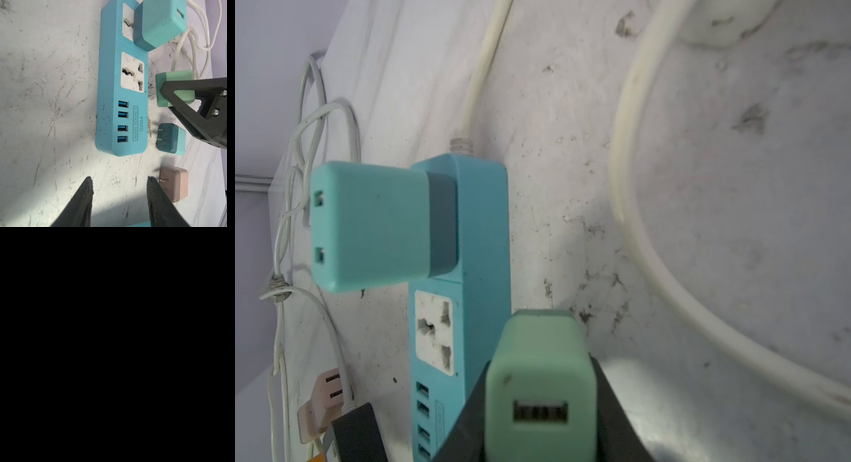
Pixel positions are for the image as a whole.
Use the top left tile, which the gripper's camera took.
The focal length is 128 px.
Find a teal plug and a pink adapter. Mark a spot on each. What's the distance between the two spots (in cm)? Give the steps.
Teal plug: at (159, 21), depth ≈ 11.0 cm
Pink adapter: at (175, 182), depth ≈ 18.7 cm
Gap in the image plane ≈ 17.6 cm
Depth gap = 18.7 - 11.0 = 7.7 cm
Total distance = √(gap in the image plane² + depth gap²) = √(17.6² + 7.7²) = 19.2 cm
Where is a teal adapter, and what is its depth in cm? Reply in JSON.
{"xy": [171, 139], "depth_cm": 18.7}
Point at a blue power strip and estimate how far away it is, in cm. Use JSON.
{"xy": [120, 117], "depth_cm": 12.1}
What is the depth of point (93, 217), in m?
0.13
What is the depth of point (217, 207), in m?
0.37
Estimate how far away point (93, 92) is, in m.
0.14
